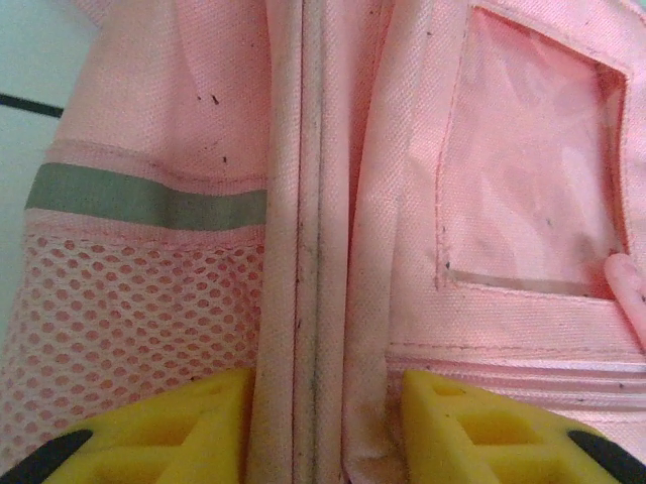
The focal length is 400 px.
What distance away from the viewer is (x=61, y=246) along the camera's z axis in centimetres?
8.1

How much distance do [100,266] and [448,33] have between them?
103 millimetres

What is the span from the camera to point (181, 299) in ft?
0.292

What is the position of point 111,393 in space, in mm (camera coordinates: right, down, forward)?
(-43, 31, 81)

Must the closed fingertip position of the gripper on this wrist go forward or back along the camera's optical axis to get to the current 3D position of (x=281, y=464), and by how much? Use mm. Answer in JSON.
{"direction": "back", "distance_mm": 21}

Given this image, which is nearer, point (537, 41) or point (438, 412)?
point (438, 412)

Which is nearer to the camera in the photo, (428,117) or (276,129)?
(276,129)

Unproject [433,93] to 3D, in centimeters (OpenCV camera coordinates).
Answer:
(2.9, -4.0, 10.4)

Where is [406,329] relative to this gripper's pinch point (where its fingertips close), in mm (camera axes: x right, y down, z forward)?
(19, -14, 1)

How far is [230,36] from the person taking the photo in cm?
9.9

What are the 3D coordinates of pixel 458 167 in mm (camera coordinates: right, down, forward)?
(39, -22, 113)

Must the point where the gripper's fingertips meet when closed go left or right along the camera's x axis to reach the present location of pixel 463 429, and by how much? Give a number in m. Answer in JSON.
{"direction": "right", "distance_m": 0.022}

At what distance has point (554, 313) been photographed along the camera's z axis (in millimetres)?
110

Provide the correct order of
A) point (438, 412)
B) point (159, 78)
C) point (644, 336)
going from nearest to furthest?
point (438, 412), point (159, 78), point (644, 336)

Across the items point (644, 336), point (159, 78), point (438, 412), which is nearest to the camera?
point (438, 412)

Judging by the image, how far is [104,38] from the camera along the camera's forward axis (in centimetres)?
9.1

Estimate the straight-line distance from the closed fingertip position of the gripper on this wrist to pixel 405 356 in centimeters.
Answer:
2.0

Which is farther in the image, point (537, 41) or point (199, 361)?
point (537, 41)

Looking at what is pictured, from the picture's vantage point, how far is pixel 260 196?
95 mm

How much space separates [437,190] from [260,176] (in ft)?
0.151

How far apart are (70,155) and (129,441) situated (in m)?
0.059

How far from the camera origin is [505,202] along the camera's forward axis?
12.0cm

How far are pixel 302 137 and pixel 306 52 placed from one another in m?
0.018

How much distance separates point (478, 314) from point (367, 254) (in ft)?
0.125

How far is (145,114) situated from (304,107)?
1.46 inches

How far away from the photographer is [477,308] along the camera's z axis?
4.04 inches

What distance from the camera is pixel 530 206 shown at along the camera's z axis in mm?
124
